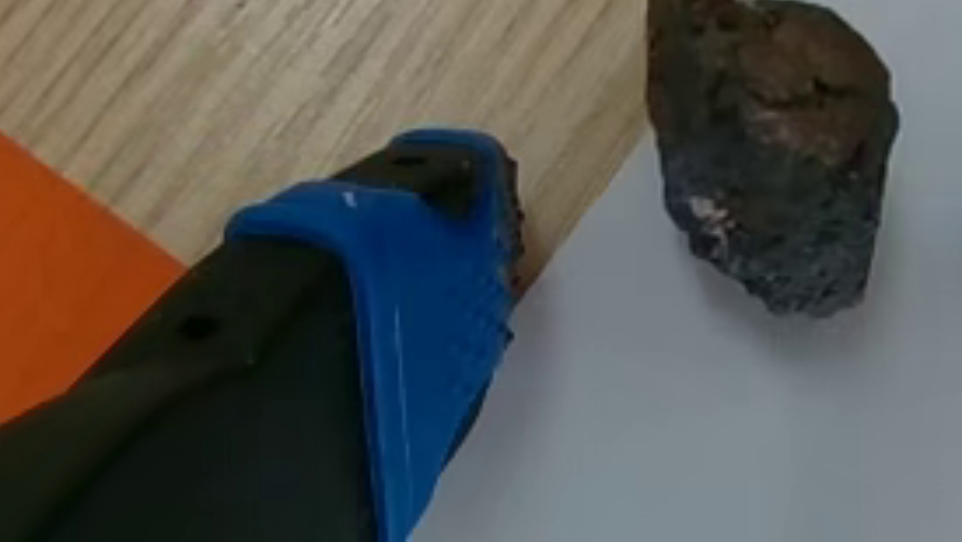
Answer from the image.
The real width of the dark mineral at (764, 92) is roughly 1.9 cm.
